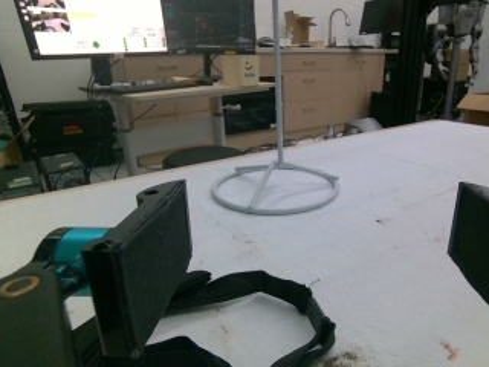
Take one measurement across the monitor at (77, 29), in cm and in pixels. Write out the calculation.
True span: about 57.9 cm
Endpoints: (23, 29), (164, 29)
Span in the image = 164 - 23 = 141 px
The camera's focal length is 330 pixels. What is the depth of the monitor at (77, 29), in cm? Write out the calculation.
Depth = focal length * true span / span in the image = 330 * 57.9 / 141 = 135.5 cm
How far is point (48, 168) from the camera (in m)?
1.437
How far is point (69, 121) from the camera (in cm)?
233.9
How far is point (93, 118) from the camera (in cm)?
242.2
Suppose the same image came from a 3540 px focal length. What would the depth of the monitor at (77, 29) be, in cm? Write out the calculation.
Depth = focal length * true span / span in the image = 3540 * 57.9 / 141 = 1453.7 cm
